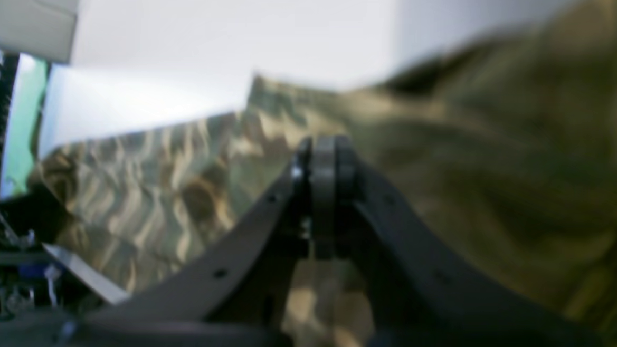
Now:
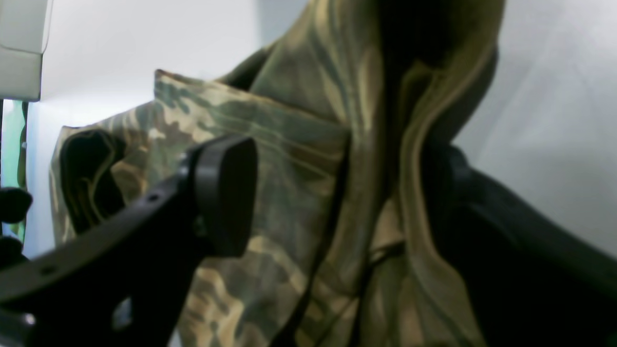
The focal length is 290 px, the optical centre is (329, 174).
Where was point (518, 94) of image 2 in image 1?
out of view
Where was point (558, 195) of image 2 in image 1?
out of view
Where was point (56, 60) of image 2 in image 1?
[98, 27]
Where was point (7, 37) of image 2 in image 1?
out of view
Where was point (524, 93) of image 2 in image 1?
out of view
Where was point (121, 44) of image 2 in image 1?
[191, 27]
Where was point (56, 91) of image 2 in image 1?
[92, 60]
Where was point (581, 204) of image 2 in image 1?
out of view
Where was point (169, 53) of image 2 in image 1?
[257, 48]
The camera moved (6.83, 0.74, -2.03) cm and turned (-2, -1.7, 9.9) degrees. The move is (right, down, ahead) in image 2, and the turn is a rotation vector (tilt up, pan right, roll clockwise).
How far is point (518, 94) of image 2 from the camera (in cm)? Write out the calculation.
Match in image 1: out of view, so can't triangulate
Depth ≈ 9.4 cm
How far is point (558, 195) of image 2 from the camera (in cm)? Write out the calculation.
Match in image 1: out of view, so can't triangulate
Depth ≈ 8.9 cm
